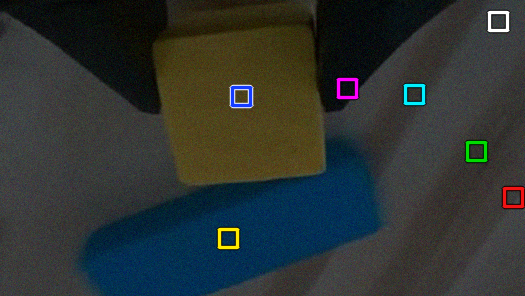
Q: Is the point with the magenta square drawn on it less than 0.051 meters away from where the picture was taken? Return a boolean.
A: False
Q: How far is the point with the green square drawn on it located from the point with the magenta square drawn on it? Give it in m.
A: 0.065
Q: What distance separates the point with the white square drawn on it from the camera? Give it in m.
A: 0.124
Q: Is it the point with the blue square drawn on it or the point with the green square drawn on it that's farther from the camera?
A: point with the green square drawn on it
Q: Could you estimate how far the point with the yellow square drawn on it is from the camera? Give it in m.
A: 0.130
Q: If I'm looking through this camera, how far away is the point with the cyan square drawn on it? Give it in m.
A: 0.131
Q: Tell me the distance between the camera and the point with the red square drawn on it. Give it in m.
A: 0.146
